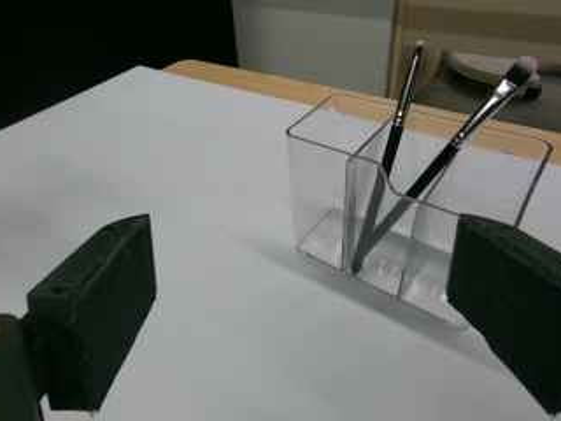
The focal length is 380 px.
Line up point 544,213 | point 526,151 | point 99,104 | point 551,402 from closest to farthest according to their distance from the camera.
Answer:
1. point 551,402
2. point 526,151
3. point 544,213
4. point 99,104

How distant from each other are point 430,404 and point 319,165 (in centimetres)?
14.1

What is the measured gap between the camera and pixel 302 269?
0.907 feet

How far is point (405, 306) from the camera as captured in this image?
24.8 centimetres

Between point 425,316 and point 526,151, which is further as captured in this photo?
point 425,316

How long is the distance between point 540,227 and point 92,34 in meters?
1.439

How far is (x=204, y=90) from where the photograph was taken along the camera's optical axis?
20.75 inches

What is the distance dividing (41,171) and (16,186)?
30 mm

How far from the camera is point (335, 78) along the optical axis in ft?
5.248

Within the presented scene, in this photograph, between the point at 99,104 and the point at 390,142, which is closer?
the point at 390,142

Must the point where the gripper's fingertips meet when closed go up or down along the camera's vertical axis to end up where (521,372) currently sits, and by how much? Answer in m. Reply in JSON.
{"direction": "down", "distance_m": 0.026}

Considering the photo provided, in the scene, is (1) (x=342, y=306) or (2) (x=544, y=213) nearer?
(1) (x=342, y=306)

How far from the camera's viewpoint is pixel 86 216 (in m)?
0.341

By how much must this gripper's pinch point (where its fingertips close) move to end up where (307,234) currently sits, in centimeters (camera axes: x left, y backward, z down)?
(-1.4, -15.8, 1.0)

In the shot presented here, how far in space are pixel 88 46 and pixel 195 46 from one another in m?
0.439

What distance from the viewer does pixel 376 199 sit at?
0.209m

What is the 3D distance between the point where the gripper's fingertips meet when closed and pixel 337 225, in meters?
0.135

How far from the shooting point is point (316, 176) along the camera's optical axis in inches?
9.04

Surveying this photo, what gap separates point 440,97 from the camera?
5.704 ft

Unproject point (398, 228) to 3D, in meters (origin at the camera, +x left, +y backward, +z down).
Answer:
(-0.065, -0.212, 0.010)

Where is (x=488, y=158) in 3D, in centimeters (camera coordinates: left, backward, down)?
(-12.0, -22.4, -3.0)

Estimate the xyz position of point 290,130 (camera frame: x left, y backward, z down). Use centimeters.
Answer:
(-0.6, -22.6, -4.7)

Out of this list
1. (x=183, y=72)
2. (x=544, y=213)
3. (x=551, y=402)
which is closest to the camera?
(x=551, y=402)

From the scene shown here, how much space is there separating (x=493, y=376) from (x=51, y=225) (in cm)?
35.4

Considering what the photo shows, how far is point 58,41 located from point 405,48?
3.937 ft

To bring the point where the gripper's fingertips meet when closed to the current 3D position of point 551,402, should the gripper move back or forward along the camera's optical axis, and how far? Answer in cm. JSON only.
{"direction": "back", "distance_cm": 4.1}

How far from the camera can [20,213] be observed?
352mm
